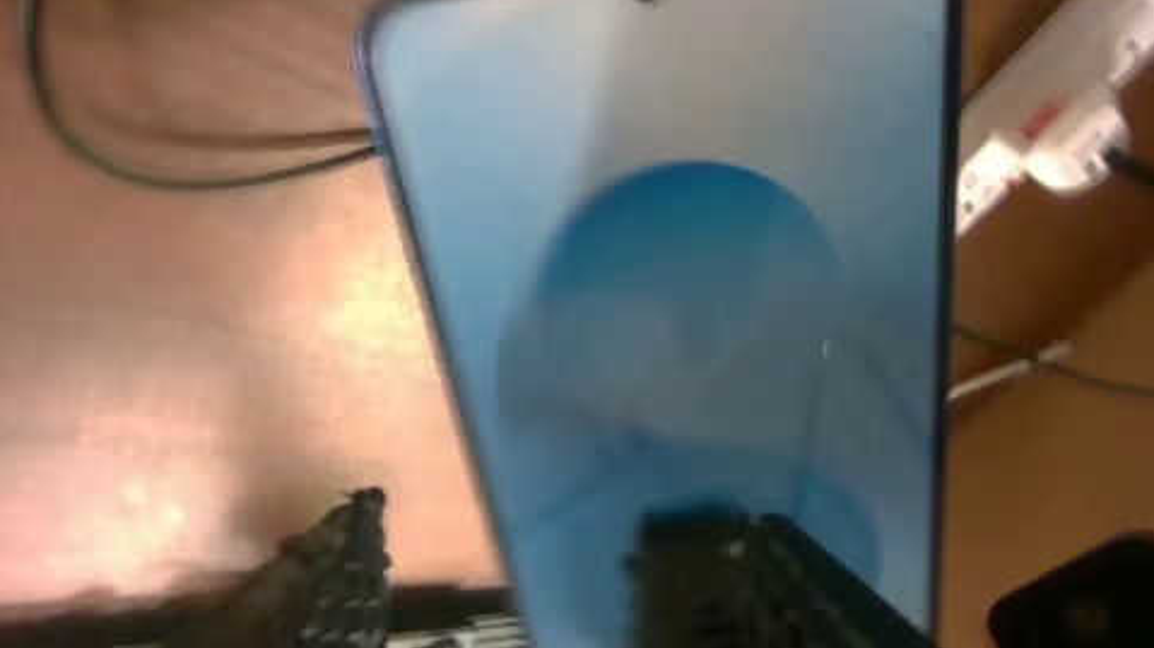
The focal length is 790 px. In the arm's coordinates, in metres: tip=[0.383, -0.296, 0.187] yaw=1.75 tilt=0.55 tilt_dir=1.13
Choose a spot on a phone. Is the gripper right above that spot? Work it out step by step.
Phone: pixel (663, 107)
Where the gripper would land: (486, 389)
Error right in the picture: about 0.028 m
Error up in the picture: about 0.037 m
Picture right, in the arm's axes = (cos(yaw), sin(yaw)) = (cos(1.75), sin(1.75)) = (-0.178, 0.984)
Picture up, in the arm's axes = (-sin(yaw), cos(yaw)) = (-0.984, -0.178)
Move = error right * picture right + error up * picture up = 0.028 * (-0.178, 0.984) + 0.037 * (-0.984, -0.178) = (-0.041, 0.021) m
Goal = tip + move = (0.383, -0.296) + (-0.041, 0.021) = (0.342, -0.275) m
Distance to move = sqrt((-0.041)^2 + 0.021^2) = 0.046 m
Lined up (within 0.02 m)? 0.046 >= 0.02, so no
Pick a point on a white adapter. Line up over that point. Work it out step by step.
White adapter: pixel (1044, 124)
Where the gripper would land: (486, 389)
Error right in the picture: about 0.324 m
Error up in the picture: about -0.115 m (as if seen from straight overhead; perspective puts the point's pixel above the landing spot)
Picture right, in the arm's axes = (cos(yaw), sin(yaw)) = (cos(1.75), sin(1.75)) = (-0.178, 0.984)
Picture up, in the arm's axes = (-sin(yaw), cos(yaw)) = (-0.984, -0.178)
Move = error right * picture right + error up * picture up = 0.324 * (-0.178, 0.984) + (-0.115) * (-0.984, -0.178) = (0.055, 0.339) m
Goal = tip + move = (0.383, -0.296) + (0.055, 0.339) = (0.438, 0.043) m
Distance to move = sqrt(0.055^2 + 0.339^2) = 0.343 m
Lined up before moving (within 0.02 m)? 0.343 >= 0.02, so no
